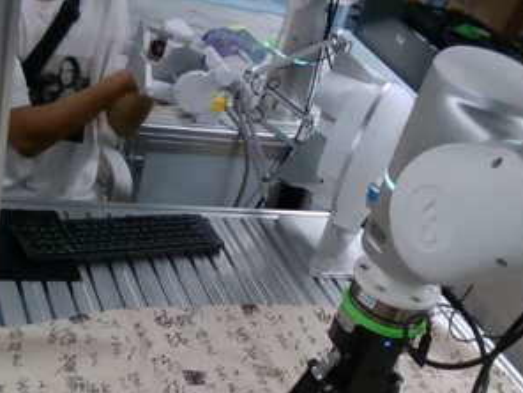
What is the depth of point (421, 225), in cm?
55.7
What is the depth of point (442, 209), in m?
0.540
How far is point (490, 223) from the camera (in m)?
0.515
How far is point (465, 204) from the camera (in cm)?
52.6
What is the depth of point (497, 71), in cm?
62.6
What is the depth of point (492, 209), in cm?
51.3
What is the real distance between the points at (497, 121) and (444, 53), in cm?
8.6
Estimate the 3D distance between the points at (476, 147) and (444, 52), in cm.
15.6
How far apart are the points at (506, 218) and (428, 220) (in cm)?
6.0
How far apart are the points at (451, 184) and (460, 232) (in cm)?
3.2
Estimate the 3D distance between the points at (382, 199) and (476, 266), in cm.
21.5
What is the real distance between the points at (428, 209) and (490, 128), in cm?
10.8
